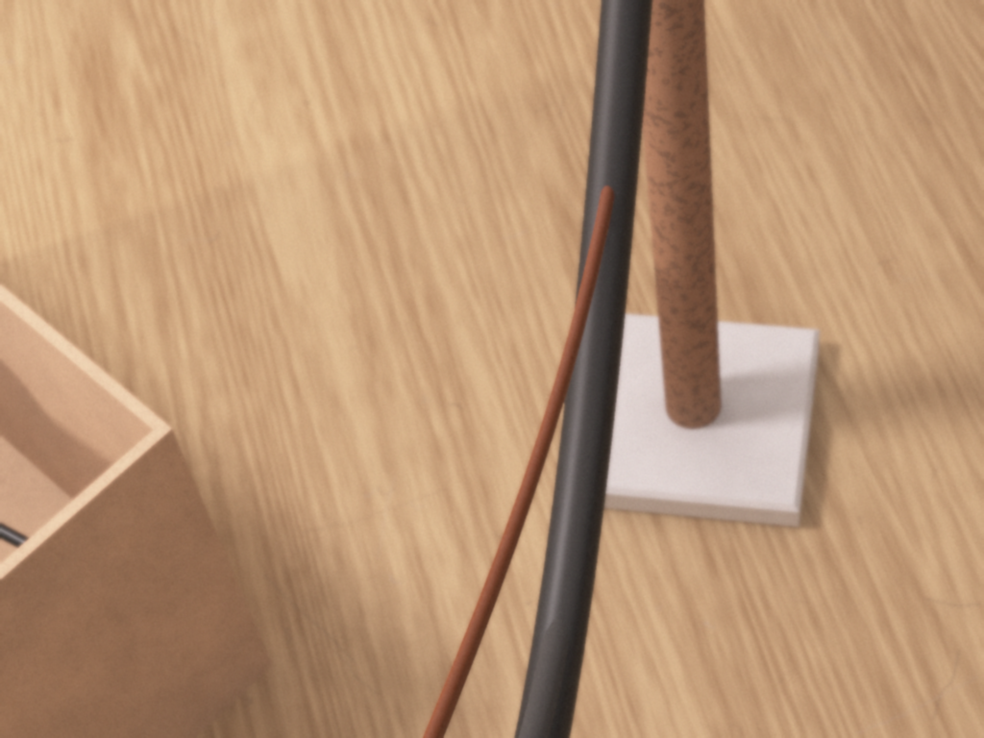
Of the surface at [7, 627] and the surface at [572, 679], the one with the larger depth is the surface at [7, 627].
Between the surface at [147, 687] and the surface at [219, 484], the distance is 12.7 cm.
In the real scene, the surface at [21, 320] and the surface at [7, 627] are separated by 10.5 cm, point to point.
